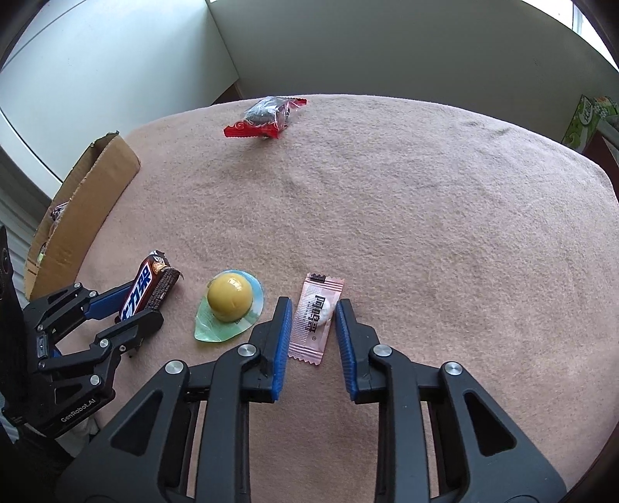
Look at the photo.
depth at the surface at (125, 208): 21.7 cm.
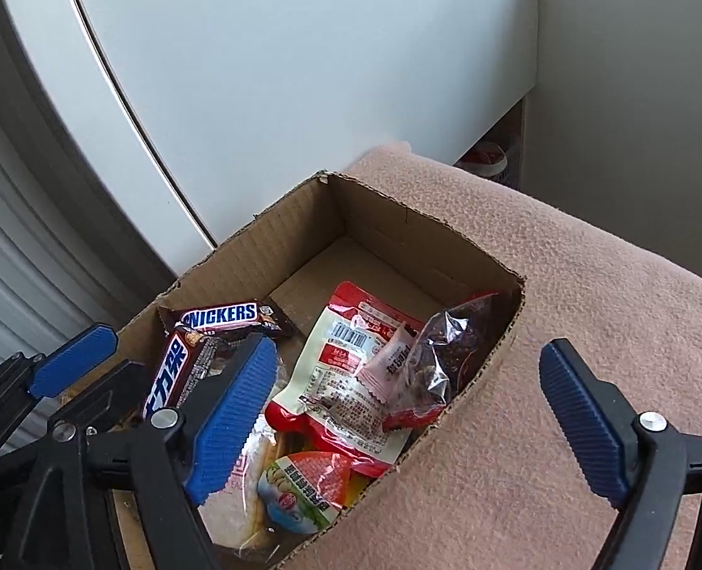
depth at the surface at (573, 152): 62.5 cm.
